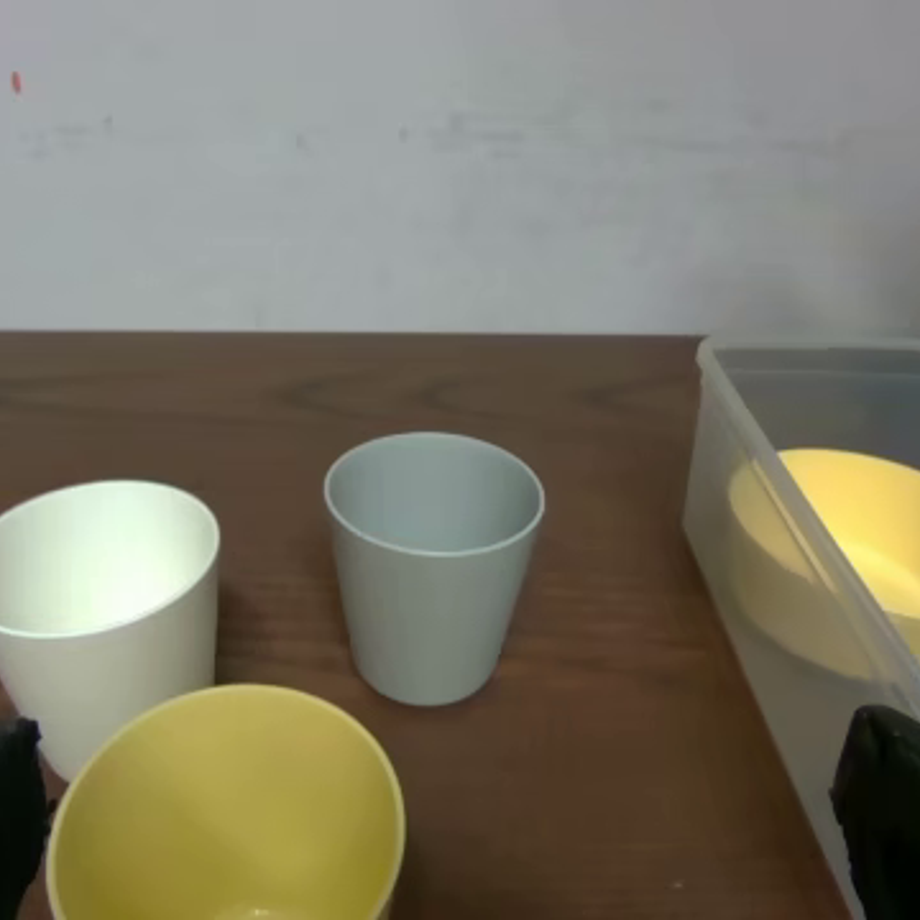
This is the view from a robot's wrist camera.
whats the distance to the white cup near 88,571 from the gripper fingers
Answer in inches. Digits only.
9.0

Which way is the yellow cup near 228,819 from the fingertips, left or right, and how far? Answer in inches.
2.1 left

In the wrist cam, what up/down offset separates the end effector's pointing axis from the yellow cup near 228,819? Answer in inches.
4.5 down

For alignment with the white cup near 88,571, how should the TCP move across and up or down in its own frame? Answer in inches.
4.7 left and 3.6 down

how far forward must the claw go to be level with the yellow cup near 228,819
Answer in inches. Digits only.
3.5

